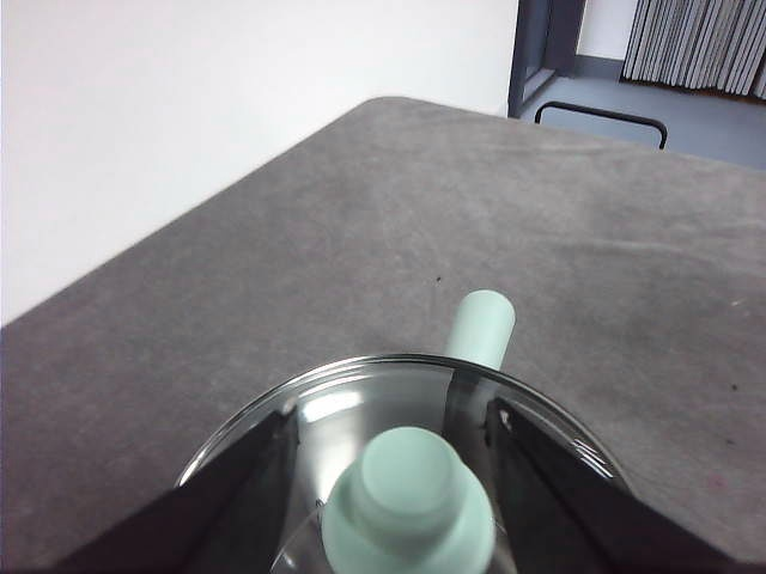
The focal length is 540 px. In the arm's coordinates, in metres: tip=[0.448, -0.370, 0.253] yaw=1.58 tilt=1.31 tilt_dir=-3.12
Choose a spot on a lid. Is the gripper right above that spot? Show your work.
Lid: pixel (407, 498)
Going straight down, the gripper lands at: (405, 495)
Gap right in the image ≈ 0.001 m
Gap up in the image ≈ 0.000 m
Image right, in the arm's axes = (cos(yaw), sin(yaw)) = (cos(1.58), sin(1.58)) = (-0.009, 1.000)
Image up, in the arm's axes = (-sin(yaw), cos(yaw)) = (-1.000, -0.009)
Move = gap right · image right + gap up · image up = 0.001 · (-0.009, 1.000) + 0.000 · (-1.000, -0.009) = (0.000, 0.001) m
Target = tip + move = (0.448, -0.370) + (0.000, 0.001) = (0.448, -0.369) m
Distance to move = √(0.000² + 0.001²) = 0.001 m
Lined up (within 0.02 m)? 0.001 < 0.02, so yes
